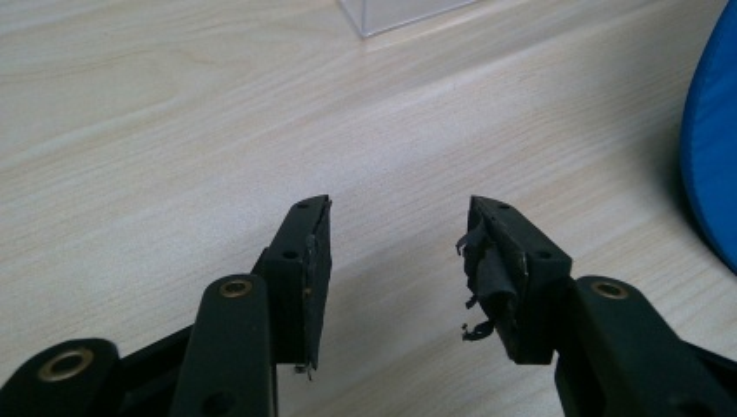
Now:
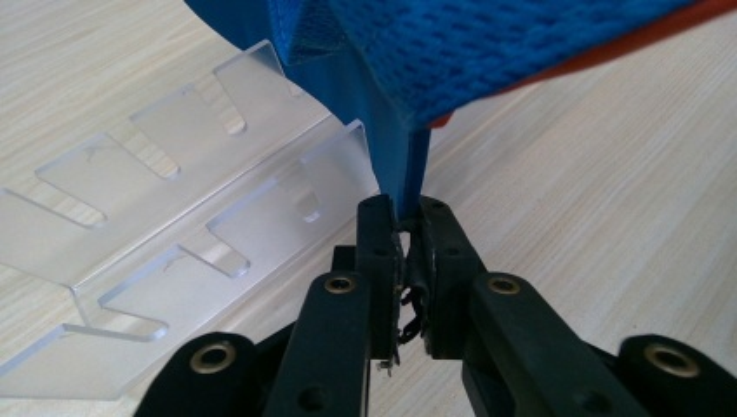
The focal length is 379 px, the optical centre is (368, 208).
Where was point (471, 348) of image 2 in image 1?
on the gripper
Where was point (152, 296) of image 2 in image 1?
out of view
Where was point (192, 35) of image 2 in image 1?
out of view
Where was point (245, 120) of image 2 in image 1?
out of view
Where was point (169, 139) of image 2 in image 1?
out of view
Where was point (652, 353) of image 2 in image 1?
on the gripper
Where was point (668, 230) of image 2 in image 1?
out of view
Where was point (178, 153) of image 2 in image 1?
out of view
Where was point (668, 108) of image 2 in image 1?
out of view
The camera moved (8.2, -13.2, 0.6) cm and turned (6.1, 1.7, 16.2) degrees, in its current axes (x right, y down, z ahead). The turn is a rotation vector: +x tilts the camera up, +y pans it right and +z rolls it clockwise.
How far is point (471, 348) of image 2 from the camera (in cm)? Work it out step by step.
Match in image 1: it moves with the camera, so can't triangulate
Depth by eye ≈ 7.4 cm
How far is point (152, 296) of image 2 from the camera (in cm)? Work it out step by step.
Match in image 1: out of view, so can't triangulate
Depth by eye ≈ 12.9 cm
